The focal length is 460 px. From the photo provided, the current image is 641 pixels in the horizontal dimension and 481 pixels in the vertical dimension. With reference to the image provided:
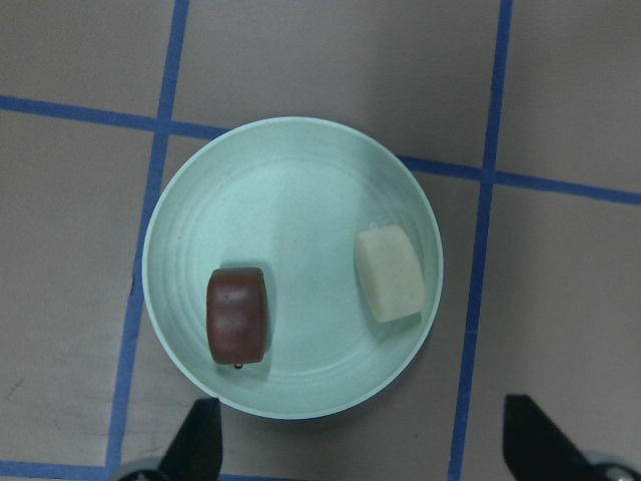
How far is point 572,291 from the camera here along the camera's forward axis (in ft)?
1.17

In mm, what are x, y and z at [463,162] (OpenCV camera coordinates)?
(104, -58, 347)

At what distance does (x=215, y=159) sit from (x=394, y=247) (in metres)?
0.13

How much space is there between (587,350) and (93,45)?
0.42 m

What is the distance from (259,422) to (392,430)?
95 millimetres

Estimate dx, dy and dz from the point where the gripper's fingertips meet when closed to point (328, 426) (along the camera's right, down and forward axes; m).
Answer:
(-0.010, 0.075, 0.170)

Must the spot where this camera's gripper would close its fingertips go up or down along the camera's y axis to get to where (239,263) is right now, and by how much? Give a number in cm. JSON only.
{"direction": "up", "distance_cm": 4.2}

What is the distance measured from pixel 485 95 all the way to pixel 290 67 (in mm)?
148

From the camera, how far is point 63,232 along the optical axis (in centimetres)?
31.3

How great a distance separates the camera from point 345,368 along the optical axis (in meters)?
0.33

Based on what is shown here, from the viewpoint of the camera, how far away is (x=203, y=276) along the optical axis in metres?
0.32

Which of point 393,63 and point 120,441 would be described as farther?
point 393,63

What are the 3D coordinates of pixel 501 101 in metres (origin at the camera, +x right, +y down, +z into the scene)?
(0.134, -0.105, 0.352)

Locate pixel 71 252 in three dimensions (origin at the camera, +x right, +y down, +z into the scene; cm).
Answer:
(-17.2, 0.8, 31.4)

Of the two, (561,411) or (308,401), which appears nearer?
(308,401)

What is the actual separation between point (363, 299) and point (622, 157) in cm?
23.4

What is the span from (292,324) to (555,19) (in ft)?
1.01

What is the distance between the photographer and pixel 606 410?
35.6 centimetres

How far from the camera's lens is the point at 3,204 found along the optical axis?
0.31 metres

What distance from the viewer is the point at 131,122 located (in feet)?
1.05

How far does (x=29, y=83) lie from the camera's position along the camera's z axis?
313 mm

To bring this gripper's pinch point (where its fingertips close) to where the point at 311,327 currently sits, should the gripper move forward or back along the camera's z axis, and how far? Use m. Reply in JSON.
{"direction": "forward", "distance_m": 0.168}

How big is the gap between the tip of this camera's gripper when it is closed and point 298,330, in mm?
170

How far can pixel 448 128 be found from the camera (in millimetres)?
347
